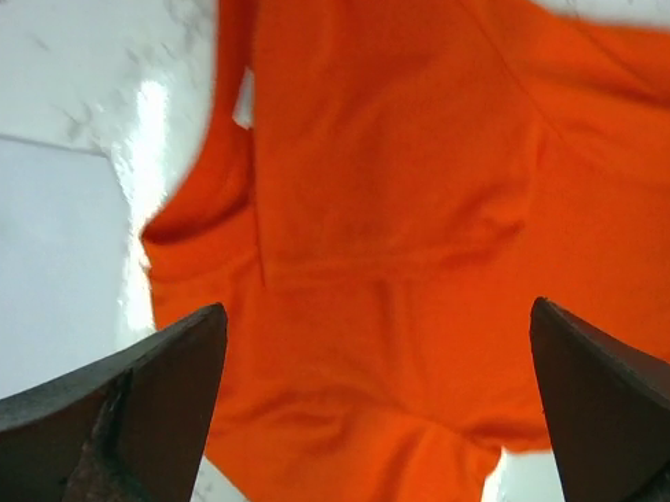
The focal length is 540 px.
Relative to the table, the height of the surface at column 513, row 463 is 0 millimeters.
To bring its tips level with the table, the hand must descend 159 millimeters.
